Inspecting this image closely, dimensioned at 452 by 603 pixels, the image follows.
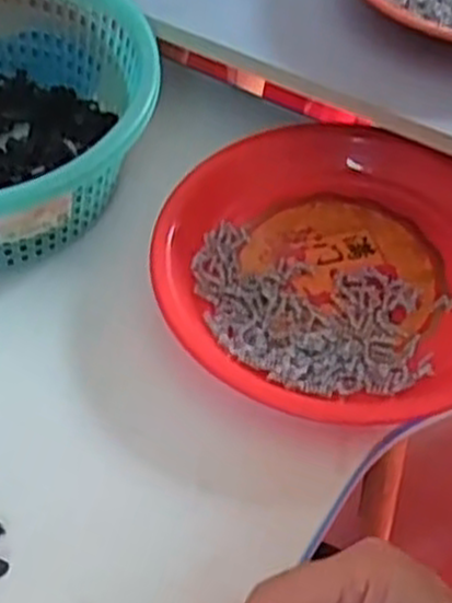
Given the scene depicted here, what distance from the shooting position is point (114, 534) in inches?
17.49

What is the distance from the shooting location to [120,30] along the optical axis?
23.59 inches

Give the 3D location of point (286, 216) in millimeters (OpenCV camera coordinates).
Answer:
(40, -55, 583)

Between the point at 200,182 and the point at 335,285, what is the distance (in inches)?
4.27

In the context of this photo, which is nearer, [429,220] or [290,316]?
[290,316]

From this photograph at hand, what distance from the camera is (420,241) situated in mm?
575

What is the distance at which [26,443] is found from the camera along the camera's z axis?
1.554ft

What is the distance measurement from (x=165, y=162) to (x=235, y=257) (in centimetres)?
10.8

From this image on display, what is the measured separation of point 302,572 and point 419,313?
276 millimetres

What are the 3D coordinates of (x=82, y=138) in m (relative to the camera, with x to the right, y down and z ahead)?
(-0.097, -0.108, 0.599)

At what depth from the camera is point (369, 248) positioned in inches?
22.33

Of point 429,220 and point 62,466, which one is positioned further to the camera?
point 429,220

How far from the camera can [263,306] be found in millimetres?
531

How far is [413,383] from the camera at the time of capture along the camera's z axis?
0.494 m

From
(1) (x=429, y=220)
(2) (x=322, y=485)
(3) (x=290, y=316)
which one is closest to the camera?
(2) (x=322, y=485)

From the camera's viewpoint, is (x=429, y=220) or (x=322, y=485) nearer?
(x=322, y=485)

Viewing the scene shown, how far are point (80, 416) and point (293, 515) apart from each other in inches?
5.41

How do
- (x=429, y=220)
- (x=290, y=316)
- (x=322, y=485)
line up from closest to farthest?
(x=322, y=485)
(x=290, y=316)
(x=429, y=220)

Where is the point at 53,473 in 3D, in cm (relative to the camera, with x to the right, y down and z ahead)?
(-9.6, 9.5, 46.4)

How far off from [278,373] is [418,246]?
0.146 meters

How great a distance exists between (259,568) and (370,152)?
0.303 meters

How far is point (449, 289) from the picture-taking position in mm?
547

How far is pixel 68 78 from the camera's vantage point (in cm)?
65.3
